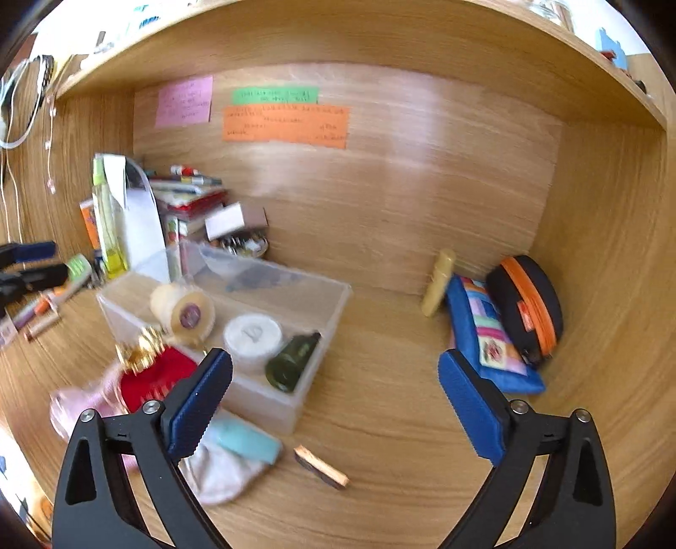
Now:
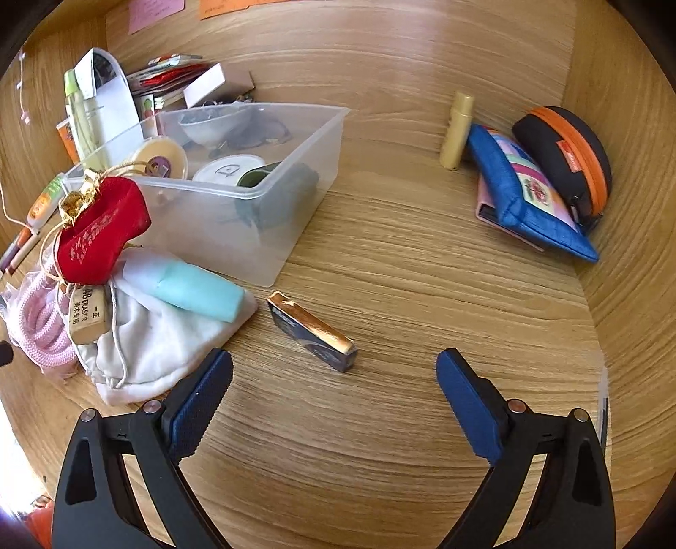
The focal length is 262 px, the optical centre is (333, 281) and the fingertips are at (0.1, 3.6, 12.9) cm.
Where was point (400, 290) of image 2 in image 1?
[382, 437]
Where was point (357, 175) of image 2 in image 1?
[353, 332]
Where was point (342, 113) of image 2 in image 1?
[346, 291]
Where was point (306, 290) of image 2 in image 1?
[316, 436]
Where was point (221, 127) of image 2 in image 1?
[238, 267]
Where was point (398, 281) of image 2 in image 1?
[381, 430]
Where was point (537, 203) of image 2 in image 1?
[491, 363]
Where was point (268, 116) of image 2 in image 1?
[282, 271]
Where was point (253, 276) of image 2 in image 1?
[279, 427]
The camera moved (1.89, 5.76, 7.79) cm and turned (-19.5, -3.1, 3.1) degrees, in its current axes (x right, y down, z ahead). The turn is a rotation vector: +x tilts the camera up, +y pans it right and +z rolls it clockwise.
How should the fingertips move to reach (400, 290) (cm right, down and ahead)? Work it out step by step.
In image 1: (382, 437)
Lens distortion: too large to triangulate
Depth by eye ≈ 16.5 cm
Right of the camera = (x - centre x) × depth / focal length = (400 - 333) × 16.5 / 262 = 4.2 cm
Down from the camera = (y - centre y) × depth / focal length = (290 - 281) × 16.5 / 262 = 0.6 cm
Offset = (right, down, depth) - fingertips = (4.2, 0.6, 16.5) - (0.1, 3.6, 12.9) = (4.1, -3.0, 3.6) cm
Would closing now pinch that exact spot? no
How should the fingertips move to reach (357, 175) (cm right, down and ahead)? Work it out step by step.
In image 1: (353, 332)
Lens distortion: too large to triangulate
Depth by eye ≈ 25.6 cm
Right of the camera ≈ 2.5 cm
Down from the camera ≈ -11.0 cm
Offset = (right, down, depth) - fingertips = (2.5, -11.0, 25.6) - (0.1, 3.6, 12.9) = (2.4, -14.6, 12.7) cm
Would closing now pinch that exact spot? no
